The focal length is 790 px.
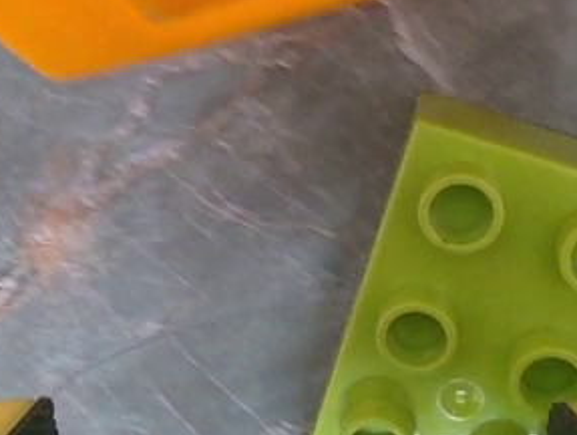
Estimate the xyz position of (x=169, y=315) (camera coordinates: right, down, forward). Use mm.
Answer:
(-18, 15, 125)

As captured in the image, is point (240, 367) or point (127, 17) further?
point (240, 367)

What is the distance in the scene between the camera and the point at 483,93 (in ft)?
0.341

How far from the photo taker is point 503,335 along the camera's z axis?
97 millimetres

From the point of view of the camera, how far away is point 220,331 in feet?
0.407

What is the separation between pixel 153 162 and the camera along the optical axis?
117 mm

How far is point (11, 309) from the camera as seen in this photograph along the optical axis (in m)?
0.130

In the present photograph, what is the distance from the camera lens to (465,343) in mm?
98

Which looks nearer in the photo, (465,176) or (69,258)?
(465,176)

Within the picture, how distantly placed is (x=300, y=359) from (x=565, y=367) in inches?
1.62

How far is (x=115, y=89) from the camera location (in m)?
0.114

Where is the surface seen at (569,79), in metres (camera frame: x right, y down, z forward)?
(0.037, -0.018, 0.101)

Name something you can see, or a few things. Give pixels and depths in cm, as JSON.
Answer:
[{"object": "lime brick", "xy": [483, 367], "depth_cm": 9.9}]

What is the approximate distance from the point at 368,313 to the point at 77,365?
0.184ft

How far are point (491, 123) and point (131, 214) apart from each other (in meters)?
0.055

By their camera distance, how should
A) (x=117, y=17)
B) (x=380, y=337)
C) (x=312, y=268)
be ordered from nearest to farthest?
(x=117, y=17) → (x=380, y=337) → (x=312, y=268)

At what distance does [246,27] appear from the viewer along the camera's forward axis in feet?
0.252

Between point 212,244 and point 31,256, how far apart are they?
3.0 centimetres
